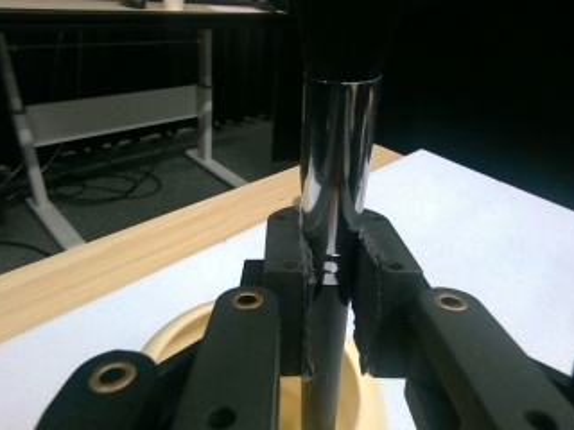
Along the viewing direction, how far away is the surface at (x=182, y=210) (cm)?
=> 45
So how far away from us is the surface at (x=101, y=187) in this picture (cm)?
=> 165
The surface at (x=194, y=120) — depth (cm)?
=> 218
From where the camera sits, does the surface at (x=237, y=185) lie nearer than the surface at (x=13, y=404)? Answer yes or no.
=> No
